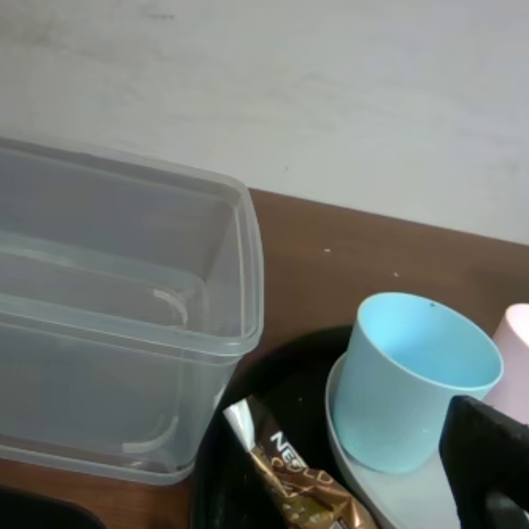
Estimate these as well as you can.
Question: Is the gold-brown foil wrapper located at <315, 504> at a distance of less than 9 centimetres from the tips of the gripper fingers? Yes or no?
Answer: No

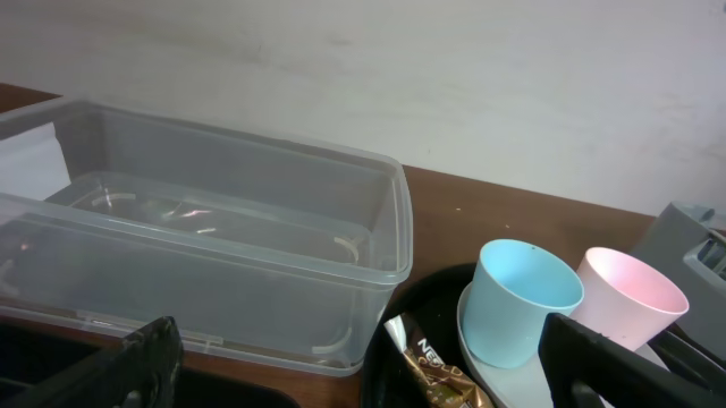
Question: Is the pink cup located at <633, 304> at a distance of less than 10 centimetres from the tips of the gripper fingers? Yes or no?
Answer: No

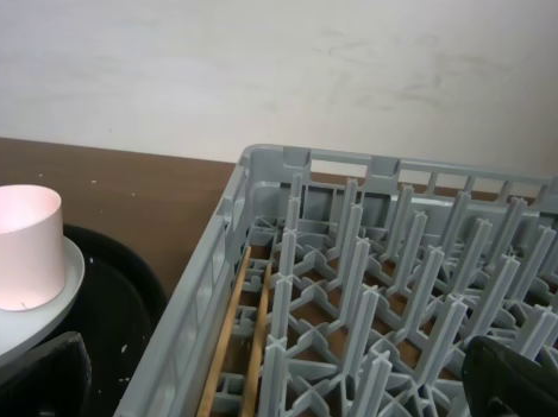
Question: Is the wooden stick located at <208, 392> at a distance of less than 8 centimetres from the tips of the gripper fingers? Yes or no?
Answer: No

